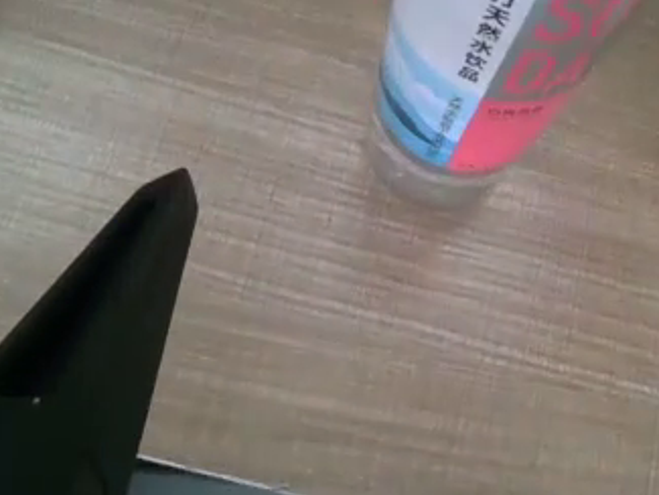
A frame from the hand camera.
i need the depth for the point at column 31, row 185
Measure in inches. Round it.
Depth: 10 in.

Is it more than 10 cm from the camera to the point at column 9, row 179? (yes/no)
yes

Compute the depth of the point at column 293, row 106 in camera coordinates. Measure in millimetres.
It's roughly 263 mm from the lens.

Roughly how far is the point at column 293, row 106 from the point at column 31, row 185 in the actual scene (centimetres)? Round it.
It's about 10 cm.

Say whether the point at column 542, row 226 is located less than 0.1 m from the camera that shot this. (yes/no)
no

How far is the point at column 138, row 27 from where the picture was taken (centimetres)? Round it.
Around 27 cm.

